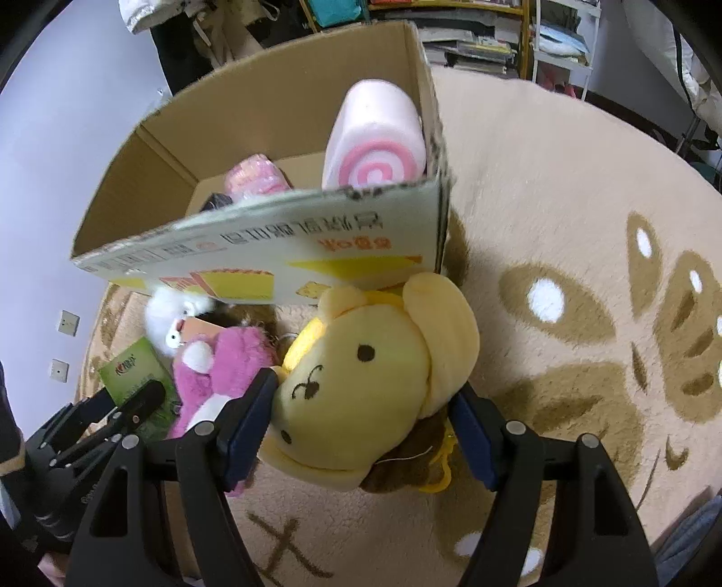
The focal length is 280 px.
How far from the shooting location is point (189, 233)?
85mm

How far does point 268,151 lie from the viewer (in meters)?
0.220

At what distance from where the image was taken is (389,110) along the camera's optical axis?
11.7 cm

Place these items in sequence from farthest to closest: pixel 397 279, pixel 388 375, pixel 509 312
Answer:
pixel 509 312
pixel 397 279
pixel 388 375

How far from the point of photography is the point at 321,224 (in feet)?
0.269

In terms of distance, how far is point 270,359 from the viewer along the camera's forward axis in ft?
0.499

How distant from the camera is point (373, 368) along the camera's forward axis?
0.303 ft

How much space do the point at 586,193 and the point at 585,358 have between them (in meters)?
0.137

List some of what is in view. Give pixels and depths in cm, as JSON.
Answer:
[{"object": "pink swirl roll cushion", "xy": [374, 144], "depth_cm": 12.3}, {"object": "cardboard box", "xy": [270, 253], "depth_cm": 10.3}, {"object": "yellow bear plush", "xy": [365, 374], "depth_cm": 9.2}]

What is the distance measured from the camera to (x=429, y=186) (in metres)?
0.064

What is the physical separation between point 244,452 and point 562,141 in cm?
32.3

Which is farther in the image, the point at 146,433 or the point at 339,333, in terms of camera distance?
the point at 146,433

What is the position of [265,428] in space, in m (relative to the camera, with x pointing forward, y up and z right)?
(0.092, -0.048, -0.035)

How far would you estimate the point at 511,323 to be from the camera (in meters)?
0.148

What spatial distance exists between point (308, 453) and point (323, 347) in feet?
0.137

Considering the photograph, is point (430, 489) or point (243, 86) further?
point (243, 86)

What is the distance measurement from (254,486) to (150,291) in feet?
0.537

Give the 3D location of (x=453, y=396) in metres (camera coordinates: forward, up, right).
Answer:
(0.097, -0.037, 0.035)
